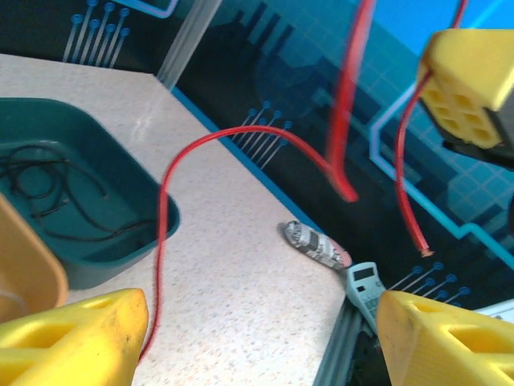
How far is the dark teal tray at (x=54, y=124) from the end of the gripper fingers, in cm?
44.1
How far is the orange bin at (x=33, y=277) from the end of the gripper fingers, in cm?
26.3
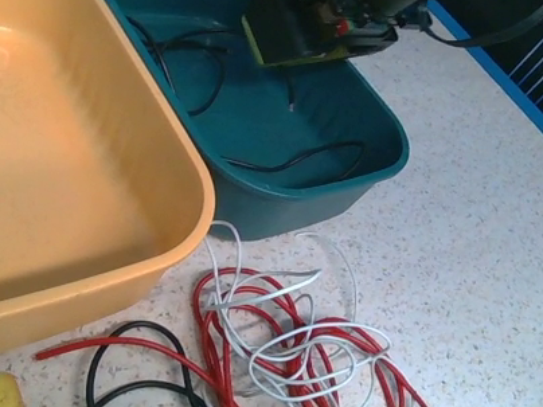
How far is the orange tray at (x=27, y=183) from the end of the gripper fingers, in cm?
23.8
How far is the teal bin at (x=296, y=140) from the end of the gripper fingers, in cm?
32.6
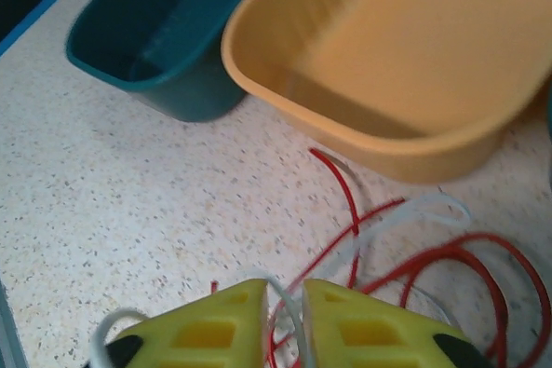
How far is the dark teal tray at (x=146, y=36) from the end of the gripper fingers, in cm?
32.1
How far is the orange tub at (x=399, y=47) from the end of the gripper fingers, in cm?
19.8
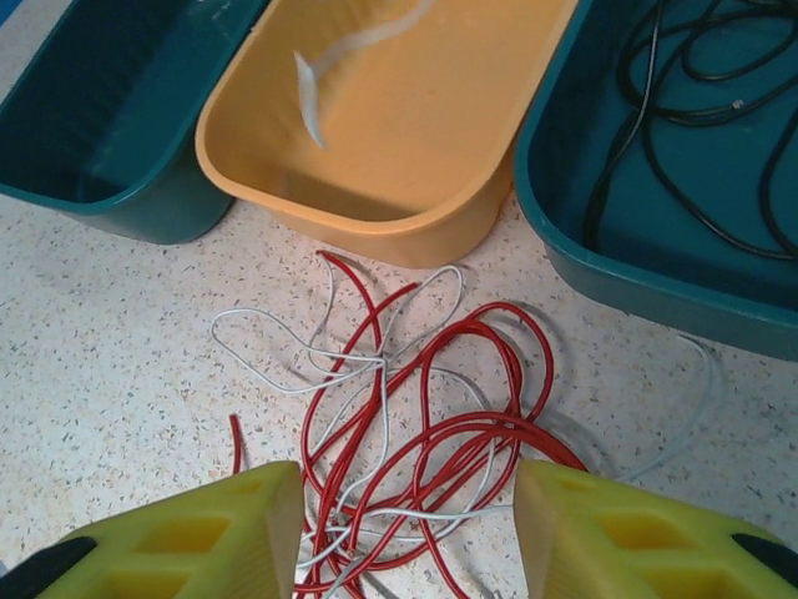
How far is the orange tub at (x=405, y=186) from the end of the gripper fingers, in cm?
20.9
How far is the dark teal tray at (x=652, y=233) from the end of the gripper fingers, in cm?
19.1
